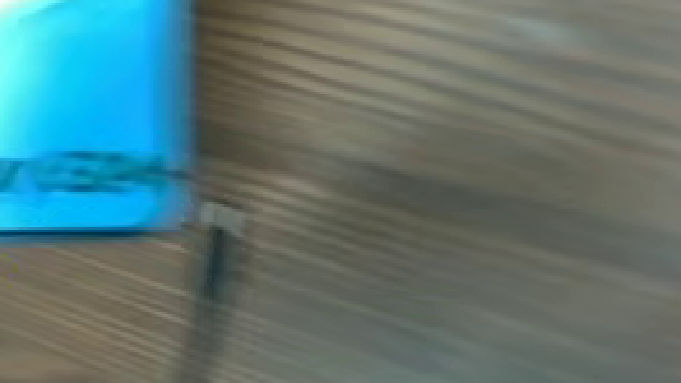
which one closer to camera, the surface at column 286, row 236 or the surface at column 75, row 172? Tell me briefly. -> The surface at column 75, row 172 is nearer.
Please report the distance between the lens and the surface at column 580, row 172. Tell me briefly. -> I'd estimate 212 millimeters.
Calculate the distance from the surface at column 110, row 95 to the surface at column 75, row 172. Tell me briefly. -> Close to 18 millimeters.
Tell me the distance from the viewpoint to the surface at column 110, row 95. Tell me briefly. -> I'd estimate 173 millimeters.
